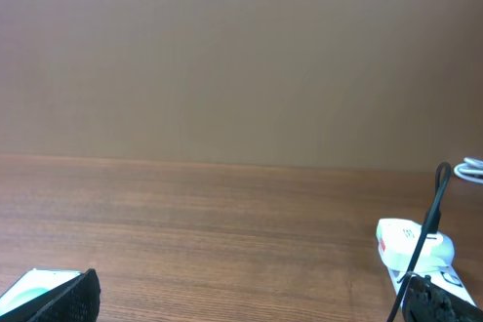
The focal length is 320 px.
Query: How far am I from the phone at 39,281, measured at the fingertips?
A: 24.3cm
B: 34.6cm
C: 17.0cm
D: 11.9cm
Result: B
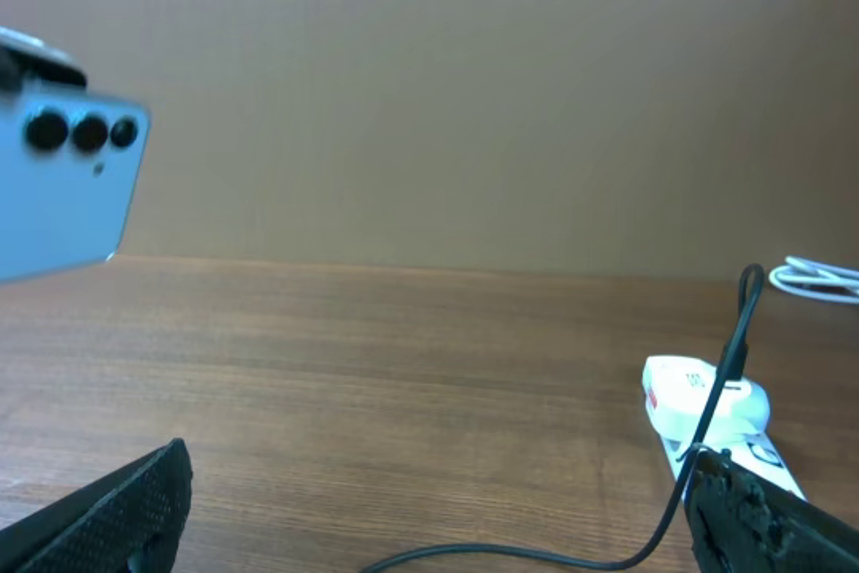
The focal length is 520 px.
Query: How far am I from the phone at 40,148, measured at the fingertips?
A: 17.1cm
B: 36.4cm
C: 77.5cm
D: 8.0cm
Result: A
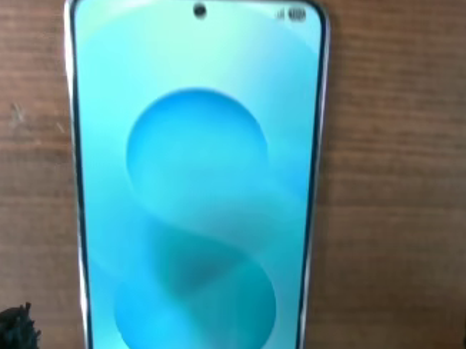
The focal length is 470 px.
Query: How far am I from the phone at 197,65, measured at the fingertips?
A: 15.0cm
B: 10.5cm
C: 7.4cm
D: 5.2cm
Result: C
